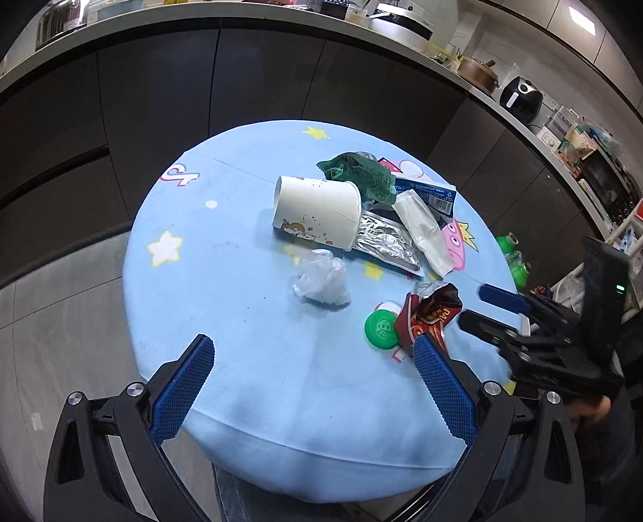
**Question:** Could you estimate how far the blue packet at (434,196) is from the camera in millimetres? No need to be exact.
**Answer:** 285

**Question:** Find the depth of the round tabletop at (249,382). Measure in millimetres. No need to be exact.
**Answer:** 164

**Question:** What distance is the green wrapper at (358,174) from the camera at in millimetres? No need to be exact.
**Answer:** 286

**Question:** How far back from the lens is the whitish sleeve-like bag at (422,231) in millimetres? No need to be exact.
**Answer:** 290

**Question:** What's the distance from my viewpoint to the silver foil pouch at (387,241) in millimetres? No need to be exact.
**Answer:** 281

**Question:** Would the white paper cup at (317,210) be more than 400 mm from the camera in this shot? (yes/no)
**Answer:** No

